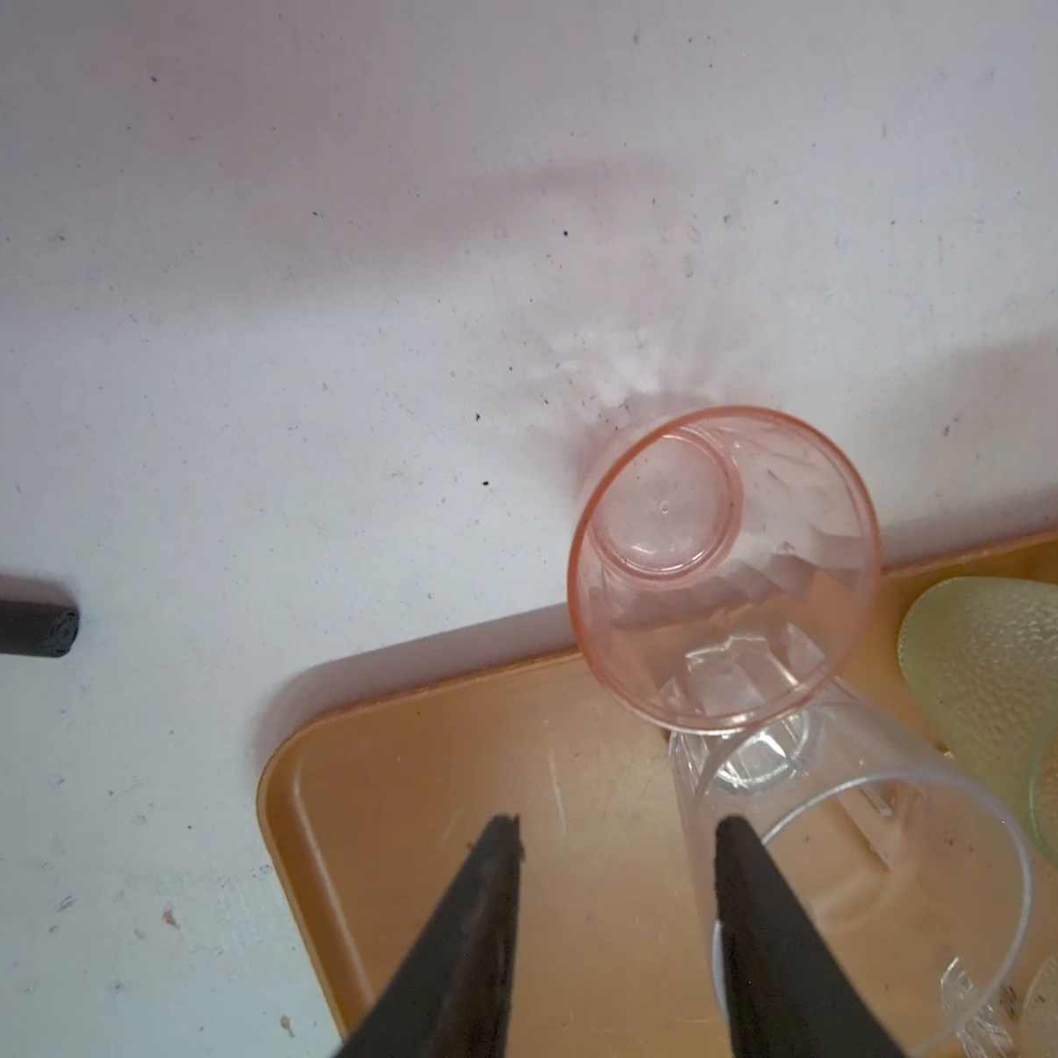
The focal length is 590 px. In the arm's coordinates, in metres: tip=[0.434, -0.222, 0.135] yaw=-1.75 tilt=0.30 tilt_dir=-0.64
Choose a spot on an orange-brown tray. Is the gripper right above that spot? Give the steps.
Orange-brown tray: pixel (385, 784)
Where the gripper would land: (563, 604)
Gap right in the image ≈ -0.065 m
Gap up in the image ≈ -0.061 m
Image right, in the arm's axes = (cos(yaw), sin(yaw)) = (cos(-1.75), sin(-1.75)) = (-0.178, -0.984)
Image up, in the arm's axes = (-sin(yaw), cos(yaw)) = (0.984, -0.178)
Move = gap right * image right + gap up * image up = -0.065 * (-0.178, -0.984) + (-0.061) * (0.984, -0.178) = (-0.048, 0.075) m
Target = tip + move = (0.434, -0.222) + (-0.048, 0.075) = (0.386, -0.147) m
Length of the move = sqrt((-0.048)^2 + 0.075^2) = 0.089 m
Lined up (within 0.02 m)? 0.089 >= 0.02, so no
